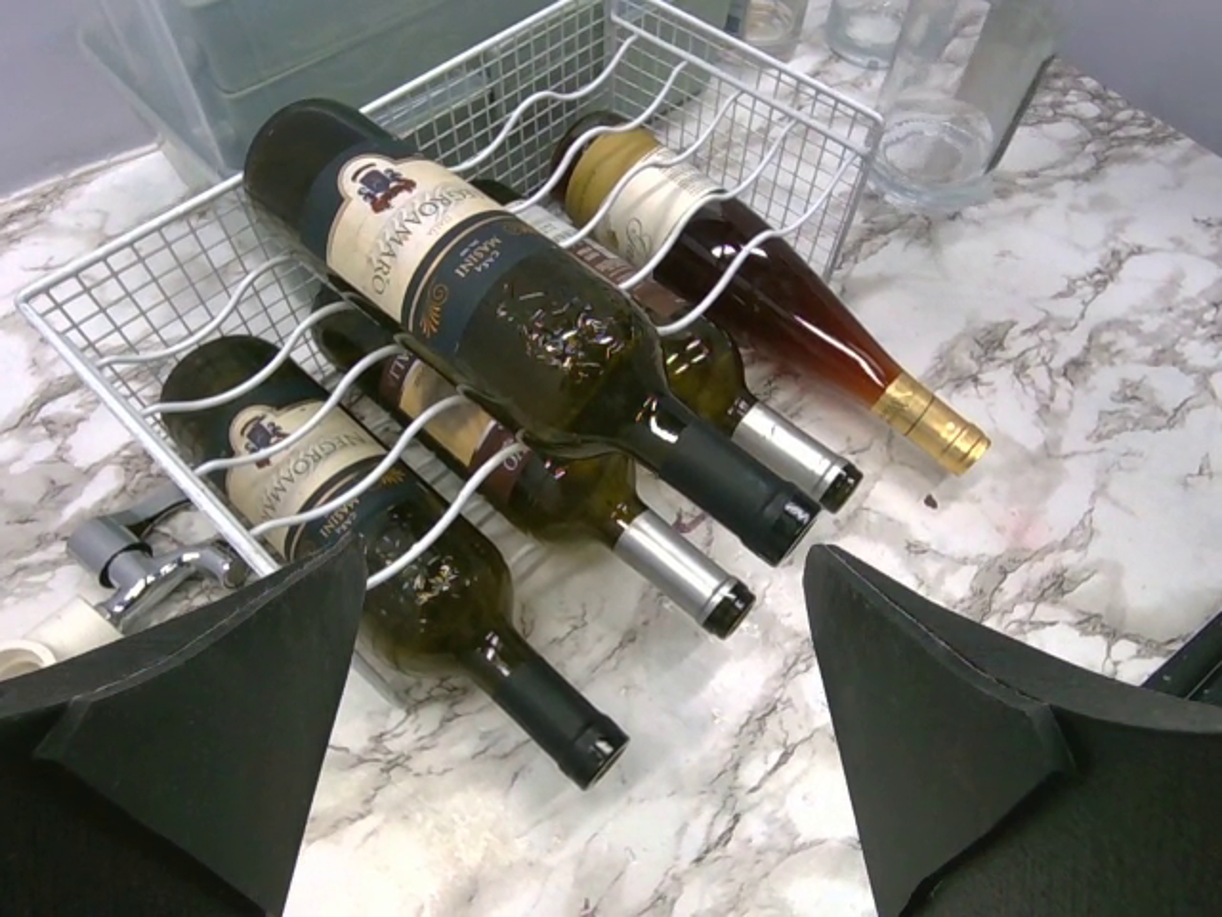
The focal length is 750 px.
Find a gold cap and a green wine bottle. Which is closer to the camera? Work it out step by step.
Gold cap: at (913, 411), depth ≈ 42.3 cm
Green wine bottle: at (558, 354), depth ≈ 28.1 cm
Depths: 28.1 < 42.3
Closer: green wine bottle
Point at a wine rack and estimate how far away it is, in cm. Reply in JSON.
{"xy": [493, 90], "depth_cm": 43.6}
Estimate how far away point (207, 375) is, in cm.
36.4
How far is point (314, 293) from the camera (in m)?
0.434
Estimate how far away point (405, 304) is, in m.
0.298
